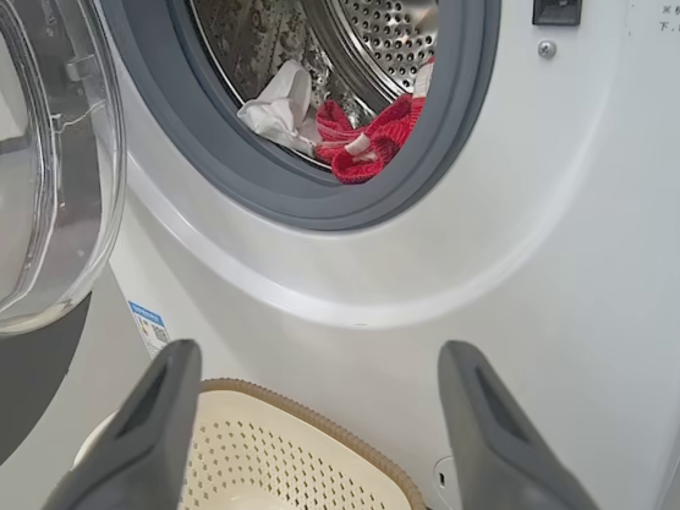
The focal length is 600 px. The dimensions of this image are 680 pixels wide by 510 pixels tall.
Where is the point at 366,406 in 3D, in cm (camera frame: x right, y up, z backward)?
(2.3, -13.9, -54.1)

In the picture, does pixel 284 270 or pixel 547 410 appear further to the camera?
pixel 284 270

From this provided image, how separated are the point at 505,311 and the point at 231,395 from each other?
309mm

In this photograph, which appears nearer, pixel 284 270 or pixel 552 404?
pixel 552 404

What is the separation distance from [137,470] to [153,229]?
55.7 cm

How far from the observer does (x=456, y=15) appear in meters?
0.333

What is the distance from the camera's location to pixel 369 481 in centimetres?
50.2

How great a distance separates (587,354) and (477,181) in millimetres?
124

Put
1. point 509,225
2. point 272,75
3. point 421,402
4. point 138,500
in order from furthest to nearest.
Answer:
point 272,75, point 421,402, point 509,225, point 138,500

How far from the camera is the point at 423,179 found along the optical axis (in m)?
0.399

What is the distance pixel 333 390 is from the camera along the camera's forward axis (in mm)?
558

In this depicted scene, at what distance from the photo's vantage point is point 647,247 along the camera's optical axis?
31.7 cm

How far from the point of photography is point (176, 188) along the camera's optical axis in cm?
57.5

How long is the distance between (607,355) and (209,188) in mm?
355

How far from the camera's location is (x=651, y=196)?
30.4 centimetres

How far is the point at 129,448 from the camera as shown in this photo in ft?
0.252

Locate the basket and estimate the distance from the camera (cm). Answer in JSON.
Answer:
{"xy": [382, 462], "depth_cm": 47.5}

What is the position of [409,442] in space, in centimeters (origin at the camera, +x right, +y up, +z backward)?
(6.0, -16.7, -52.7)
